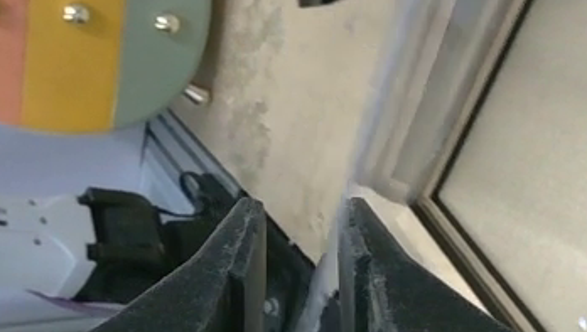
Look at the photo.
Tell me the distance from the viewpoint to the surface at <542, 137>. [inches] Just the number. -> 13.8
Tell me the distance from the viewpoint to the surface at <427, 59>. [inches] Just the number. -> 15.5
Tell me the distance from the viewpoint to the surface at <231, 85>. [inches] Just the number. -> 26.7
